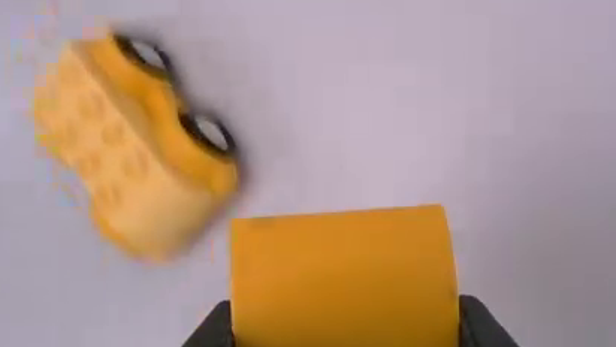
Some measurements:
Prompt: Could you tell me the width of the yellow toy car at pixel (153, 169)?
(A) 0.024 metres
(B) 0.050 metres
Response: B

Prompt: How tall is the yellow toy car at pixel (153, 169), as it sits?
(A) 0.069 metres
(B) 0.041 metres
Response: B

